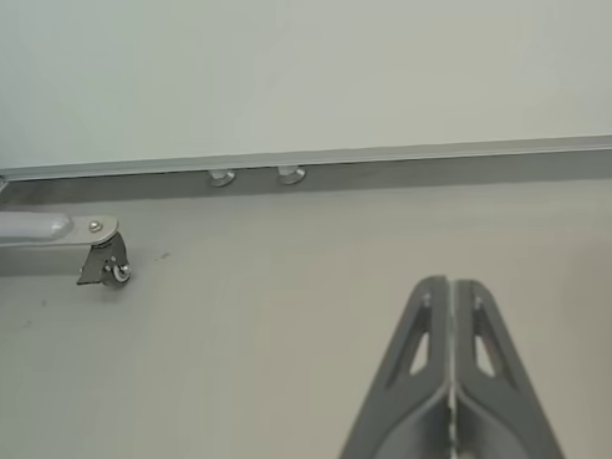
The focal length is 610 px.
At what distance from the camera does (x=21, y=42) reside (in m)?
0.763

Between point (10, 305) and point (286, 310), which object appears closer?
point (286, 310)

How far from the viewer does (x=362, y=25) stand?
0.649m

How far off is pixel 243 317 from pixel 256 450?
16.8 cm

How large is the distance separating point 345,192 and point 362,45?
0.226m

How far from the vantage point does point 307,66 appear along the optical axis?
2.290 feet

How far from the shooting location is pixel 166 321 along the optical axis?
2.423 ft

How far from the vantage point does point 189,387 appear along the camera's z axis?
658mm

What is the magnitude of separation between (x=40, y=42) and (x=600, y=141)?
65.2cm

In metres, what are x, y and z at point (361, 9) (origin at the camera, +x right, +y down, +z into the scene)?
(0.058, -0.228, 0.639)

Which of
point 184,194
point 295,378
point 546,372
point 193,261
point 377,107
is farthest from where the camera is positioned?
point 184,194

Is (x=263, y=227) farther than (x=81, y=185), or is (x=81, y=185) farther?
(x=81, y=185)

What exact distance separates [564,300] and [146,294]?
489mm

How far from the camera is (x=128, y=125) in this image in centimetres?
81.1

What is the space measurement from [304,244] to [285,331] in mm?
134

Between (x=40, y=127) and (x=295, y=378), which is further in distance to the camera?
(x=40, y=127)

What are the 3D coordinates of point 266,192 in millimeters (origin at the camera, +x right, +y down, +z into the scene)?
(-51, -51, 876)

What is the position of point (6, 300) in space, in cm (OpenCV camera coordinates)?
(-36.7, 9.0, 83.9)

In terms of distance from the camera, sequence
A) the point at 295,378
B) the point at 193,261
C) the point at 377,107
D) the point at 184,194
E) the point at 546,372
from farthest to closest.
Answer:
the point at 184,194, the point at 193,261, the point at 377,107, the point at 295,378, the point at 546,372

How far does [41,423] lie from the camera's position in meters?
0.677

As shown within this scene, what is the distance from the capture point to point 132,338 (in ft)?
2.399

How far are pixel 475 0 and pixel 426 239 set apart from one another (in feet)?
0.904

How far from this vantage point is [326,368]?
62.9cm
